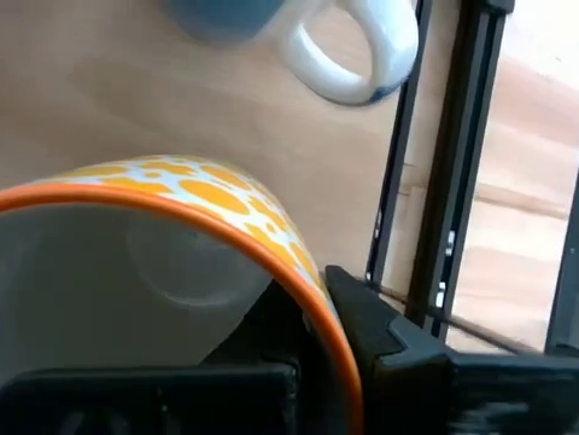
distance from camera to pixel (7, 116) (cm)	14.2
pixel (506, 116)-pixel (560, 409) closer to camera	pixel (560, 409)
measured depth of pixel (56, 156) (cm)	14.8
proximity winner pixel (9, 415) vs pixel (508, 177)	pixel (9, 415)
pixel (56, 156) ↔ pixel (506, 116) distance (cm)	28.1
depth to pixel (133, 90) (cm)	15.6
